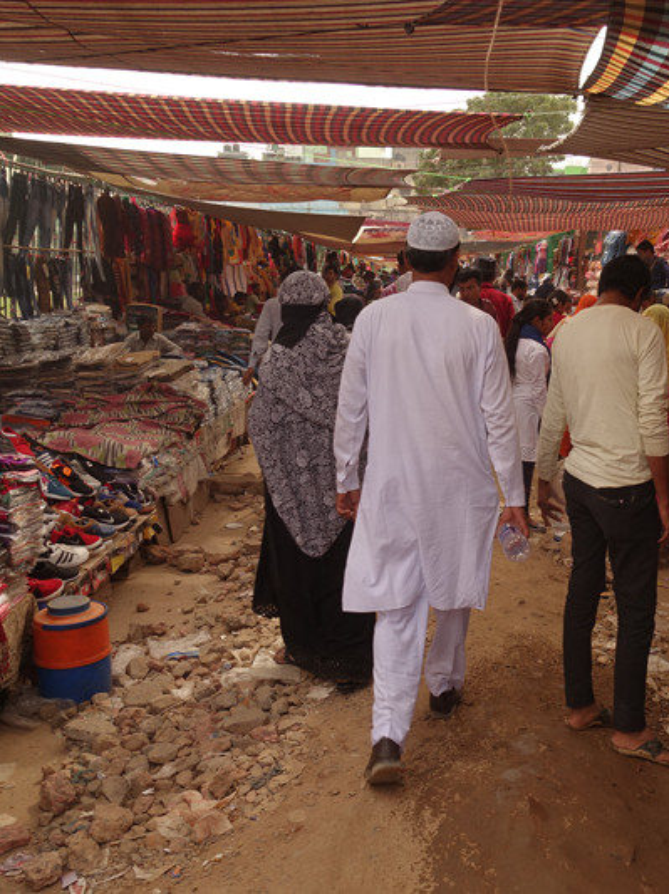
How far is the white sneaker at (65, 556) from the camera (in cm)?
472.3
